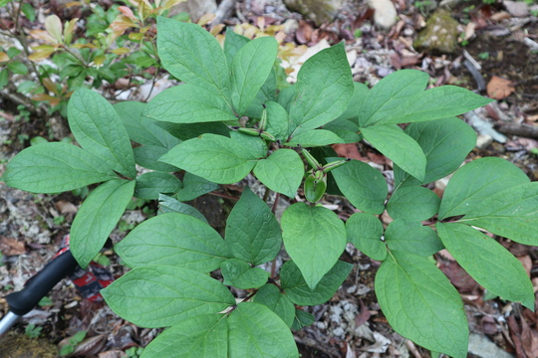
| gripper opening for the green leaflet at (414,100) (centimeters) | 4.7 |
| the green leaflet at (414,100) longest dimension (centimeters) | 11.5 |
